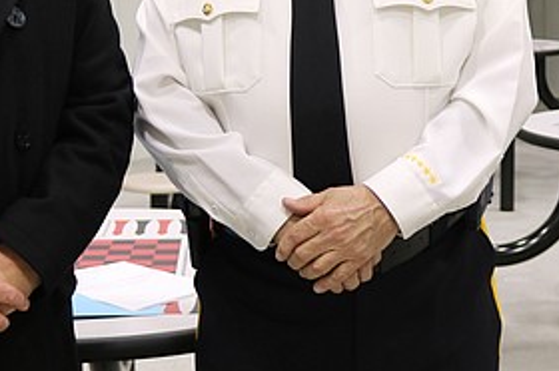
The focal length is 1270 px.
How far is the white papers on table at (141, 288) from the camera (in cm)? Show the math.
Edges: (76, 271), (192, 296)
Real size ≈ 22.5 cm
Size in pixels = sqrt((192 - 76)^2 + (296 - 271)^2) = 119 px
Distance = focal length * real size / size in pixels = 1270 * 22.5 / 119 = 240.1 cm
